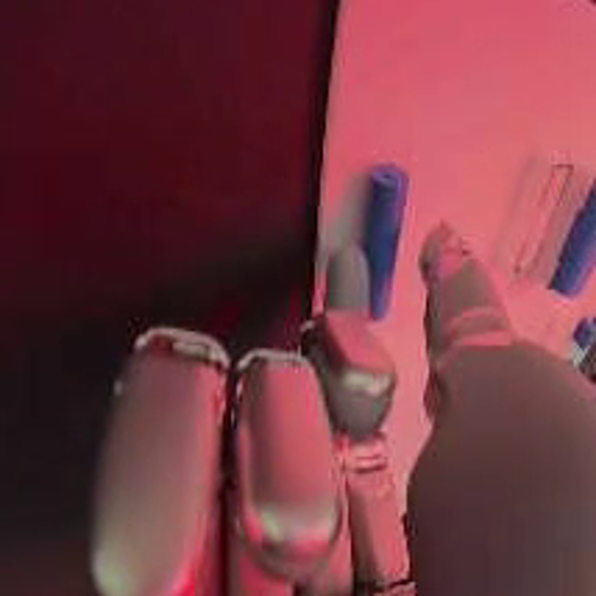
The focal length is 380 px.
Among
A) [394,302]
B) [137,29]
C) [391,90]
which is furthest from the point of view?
[394,302]

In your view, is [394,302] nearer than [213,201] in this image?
No

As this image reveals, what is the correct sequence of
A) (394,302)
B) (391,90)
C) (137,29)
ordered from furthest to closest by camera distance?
1. (394,302)
2. (391,90)
3. (137,29)

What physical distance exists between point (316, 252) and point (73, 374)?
0.328ft

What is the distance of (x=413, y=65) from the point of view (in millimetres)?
117

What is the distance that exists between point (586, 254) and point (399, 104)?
0.143 m

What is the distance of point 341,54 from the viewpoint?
4.29 inches

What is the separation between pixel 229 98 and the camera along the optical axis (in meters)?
0.108

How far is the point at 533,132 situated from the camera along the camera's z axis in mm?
149

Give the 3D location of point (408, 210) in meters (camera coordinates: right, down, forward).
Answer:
(0.044, -0.030, 0.149)

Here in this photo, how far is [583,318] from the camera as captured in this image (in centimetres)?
28.0

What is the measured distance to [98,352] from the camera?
0.132 metres

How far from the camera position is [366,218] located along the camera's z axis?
0.467 feet

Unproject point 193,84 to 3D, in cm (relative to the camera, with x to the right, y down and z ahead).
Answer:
(-3.1, -4.8, 10.2)

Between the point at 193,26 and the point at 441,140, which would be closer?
the point at 193,26

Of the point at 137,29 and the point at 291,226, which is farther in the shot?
the point at 291,226

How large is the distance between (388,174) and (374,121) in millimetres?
16

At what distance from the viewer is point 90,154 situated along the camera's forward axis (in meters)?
0.101

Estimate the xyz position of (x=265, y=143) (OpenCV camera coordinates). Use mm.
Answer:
(-11, -39, 119)

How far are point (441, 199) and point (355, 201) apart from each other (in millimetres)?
42

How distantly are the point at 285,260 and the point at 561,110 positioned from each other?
0.144 metres

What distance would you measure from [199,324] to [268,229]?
0.039 m

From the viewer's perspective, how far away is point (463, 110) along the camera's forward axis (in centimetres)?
13.2
